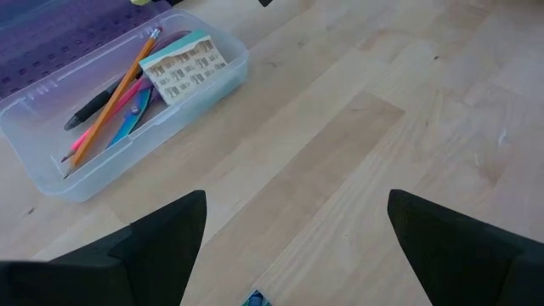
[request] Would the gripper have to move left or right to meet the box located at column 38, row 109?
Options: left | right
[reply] left
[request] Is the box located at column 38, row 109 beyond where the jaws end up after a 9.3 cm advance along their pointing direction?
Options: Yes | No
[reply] Yes
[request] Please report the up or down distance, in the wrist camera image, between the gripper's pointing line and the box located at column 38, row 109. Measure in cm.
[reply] up by 0.7 cm
